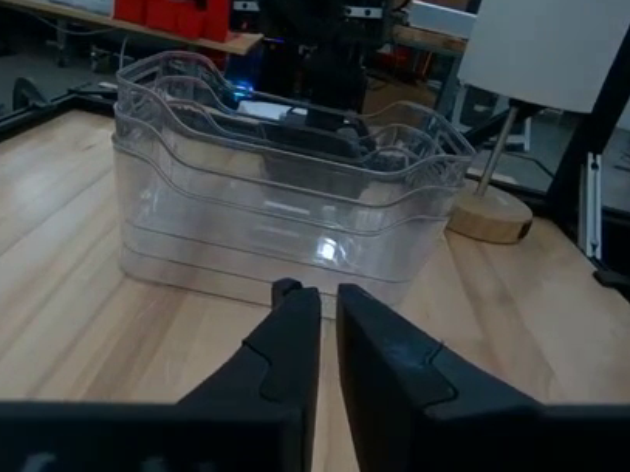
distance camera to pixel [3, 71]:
331.2 centimeters
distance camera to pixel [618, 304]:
55.6 centimeters
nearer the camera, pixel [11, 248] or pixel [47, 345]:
Pixel [47, 345]
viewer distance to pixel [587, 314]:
51.8 centimeters
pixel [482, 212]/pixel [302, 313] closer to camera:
Pixel [302, 313]
